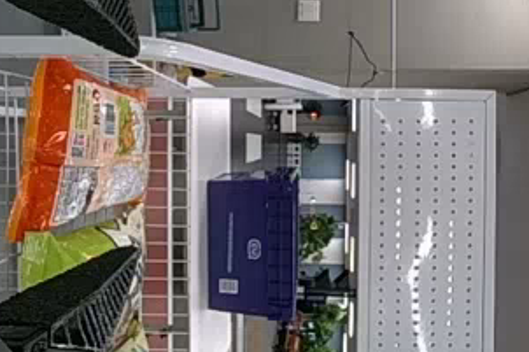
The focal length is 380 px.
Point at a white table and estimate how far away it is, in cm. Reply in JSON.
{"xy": [211, 135], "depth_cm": 147.8}
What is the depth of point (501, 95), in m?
2.930
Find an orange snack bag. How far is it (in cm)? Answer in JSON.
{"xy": [44, 135], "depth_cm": 31.9}
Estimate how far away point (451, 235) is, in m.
0.539
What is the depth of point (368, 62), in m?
2.175
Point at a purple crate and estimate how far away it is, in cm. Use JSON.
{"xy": [237, 239], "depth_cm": 141.6}
